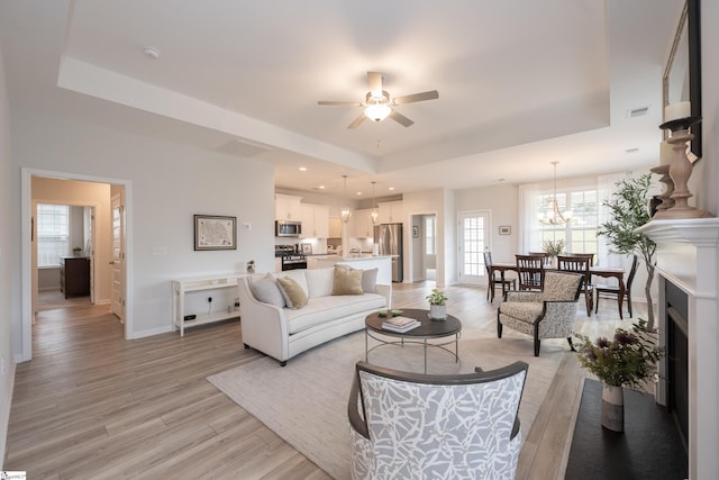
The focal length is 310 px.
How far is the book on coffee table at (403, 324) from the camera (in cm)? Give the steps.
Edge pixels: (383, 322), (417, 327)
Actual span: about 32.4 cm
Span in the image = sqrt((417 - 383)^2 + (327 - 322)^2) = 34 px
Depth = focal length * actual span / span in the image = 310 * 32.4 / 34 = 295.4 cm
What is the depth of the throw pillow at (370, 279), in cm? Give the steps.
Edge pixels: (370, 268), (368, 293)
Actual span: about 36.7 cm
Span in the image = sqrt((370 - 368)^2 + (293 - 268)^2) = 25 px
Depth = focal length * actual span / span in the image = 310 * 36.7 / 25 = 455.1 cm
